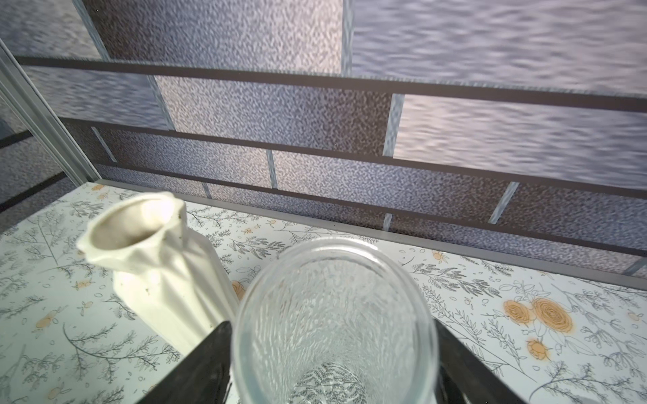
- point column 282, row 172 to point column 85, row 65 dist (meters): 0.337
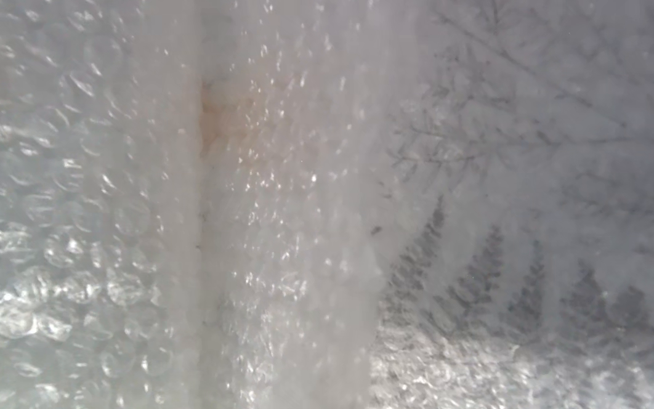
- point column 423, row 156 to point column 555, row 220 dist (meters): 0.042
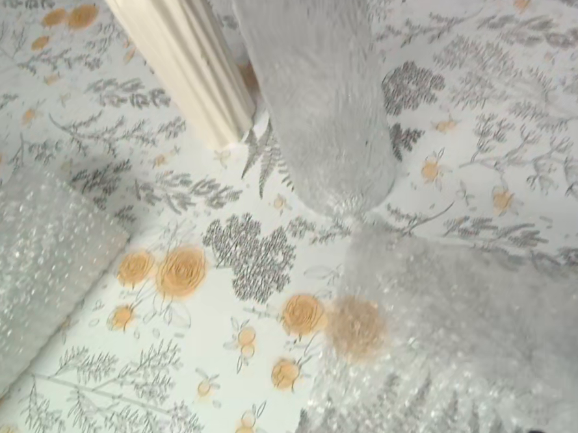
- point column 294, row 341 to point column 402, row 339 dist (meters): 0.075
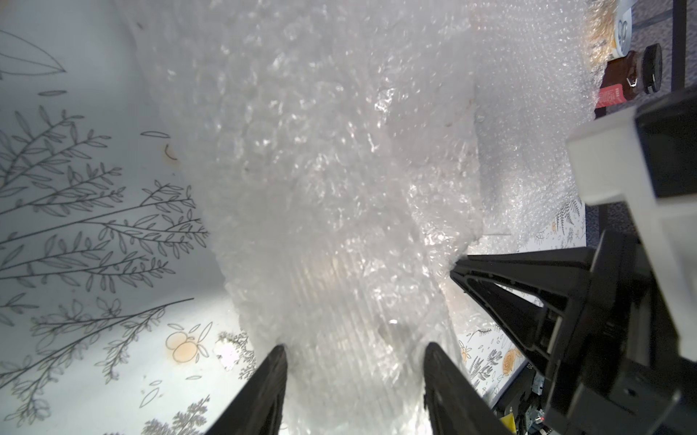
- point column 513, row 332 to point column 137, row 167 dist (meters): 0.228
